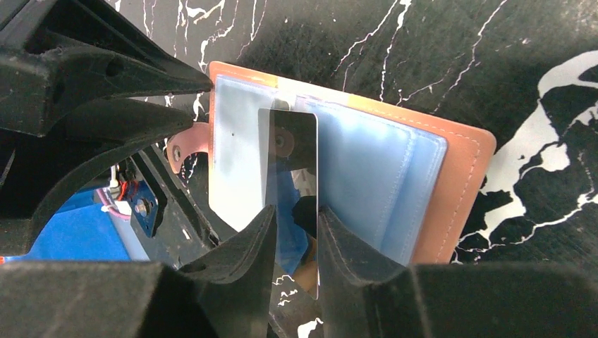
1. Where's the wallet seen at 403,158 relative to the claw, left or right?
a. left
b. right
b
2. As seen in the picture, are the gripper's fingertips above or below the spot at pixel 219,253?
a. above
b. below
a
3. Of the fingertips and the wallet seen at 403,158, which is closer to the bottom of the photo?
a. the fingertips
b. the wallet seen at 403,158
a
